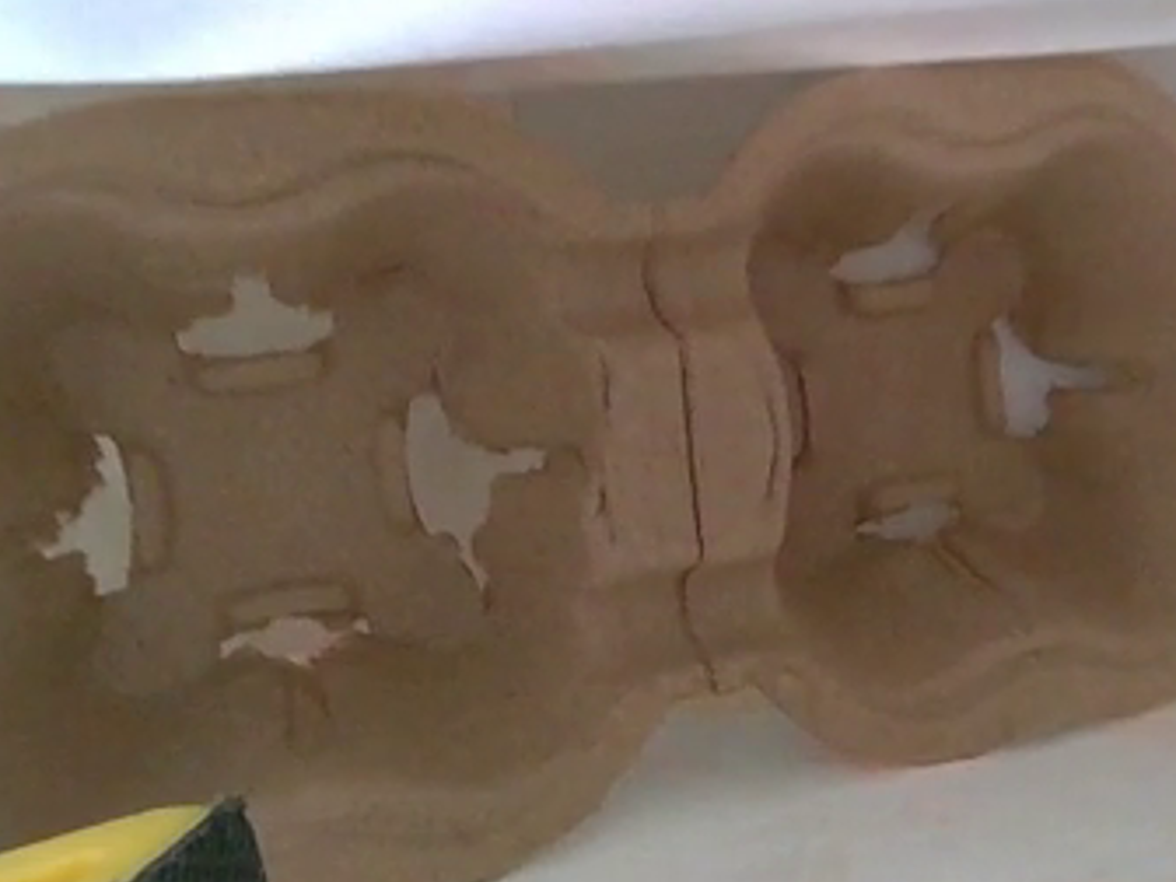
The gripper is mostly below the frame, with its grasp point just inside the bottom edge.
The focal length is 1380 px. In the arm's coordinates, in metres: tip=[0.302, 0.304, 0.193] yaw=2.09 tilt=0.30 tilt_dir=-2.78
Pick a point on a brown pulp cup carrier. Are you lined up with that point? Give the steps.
Brown pulp cup carrier: at (929, 484)
Spot straight below the gripper: (767, 483)
Gap right in the image ≈ 0.032 m
Gap up in the image ≈ -0.015 m
Image right, in the arm's axes = (cos(yaw), sin(yaw)) = (cos(2.09), sin(2.09)) = (-0.496, 0.868)
Image up, in the arm's axes = (-sin(yaw), cos(yaw)) = (-0.868, -0.496)
Move = gap right × image right + gap up × image up = 0.032 × (-0.496, 0.868) + (-0.015) × (-0.868, -0.496) = (-0.003, 0.035) m
Goal = tip + move = (0.302, 0.304) + (-0.003, 0.035) = (0.299, 0.339) m
Length of the move = √((-0.003)² + 0.035²) = 0.035 m
Lined up (within 0.02 m)? 0.035 ≥ 0.02, so no
